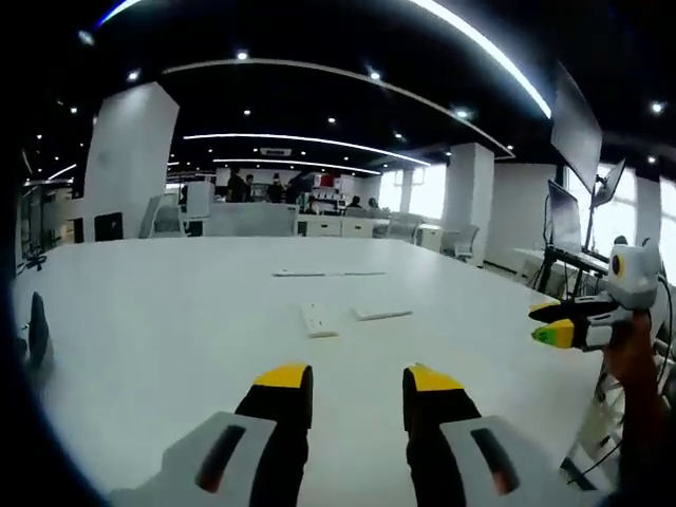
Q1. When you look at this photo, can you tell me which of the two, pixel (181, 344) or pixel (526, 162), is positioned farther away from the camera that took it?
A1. pixel (526, 162)

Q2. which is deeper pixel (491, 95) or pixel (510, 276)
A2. pixel (510, 276)

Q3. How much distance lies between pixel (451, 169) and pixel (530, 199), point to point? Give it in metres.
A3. 1.97

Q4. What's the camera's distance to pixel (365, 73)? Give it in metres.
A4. 2.09

